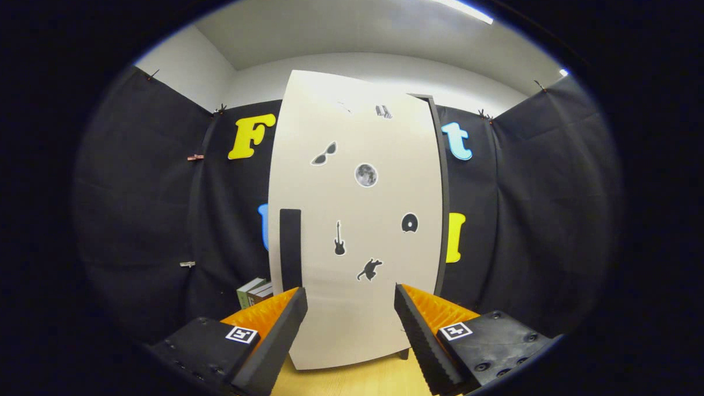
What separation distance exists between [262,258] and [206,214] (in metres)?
0.455

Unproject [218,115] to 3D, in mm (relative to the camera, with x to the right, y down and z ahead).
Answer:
(-901, -668, 944)

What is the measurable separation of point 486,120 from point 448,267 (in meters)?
1.141

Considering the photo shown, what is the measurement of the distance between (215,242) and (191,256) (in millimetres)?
213

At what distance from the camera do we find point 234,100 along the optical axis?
1017 mm

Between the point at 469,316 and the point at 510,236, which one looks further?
the point at 510,236

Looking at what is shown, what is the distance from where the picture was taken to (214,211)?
0.857 metres

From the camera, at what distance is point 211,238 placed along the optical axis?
85.3 cm

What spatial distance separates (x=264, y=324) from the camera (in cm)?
8.0

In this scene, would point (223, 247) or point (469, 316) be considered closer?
point (469, 316)

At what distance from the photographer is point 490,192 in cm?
92.1

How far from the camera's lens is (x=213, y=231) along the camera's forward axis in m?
0.860

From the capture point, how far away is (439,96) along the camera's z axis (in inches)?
40.82

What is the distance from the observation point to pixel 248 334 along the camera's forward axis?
2.34 inches

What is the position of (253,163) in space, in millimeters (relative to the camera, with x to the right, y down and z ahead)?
(-519, -218, 906)

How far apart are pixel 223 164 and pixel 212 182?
0.131 metres

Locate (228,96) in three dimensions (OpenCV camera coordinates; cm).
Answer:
(-93.6, -92.1, 102.4)

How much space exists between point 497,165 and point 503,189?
0.600 ft

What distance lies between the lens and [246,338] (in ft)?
0.183

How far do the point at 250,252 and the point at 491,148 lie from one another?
159.8cm
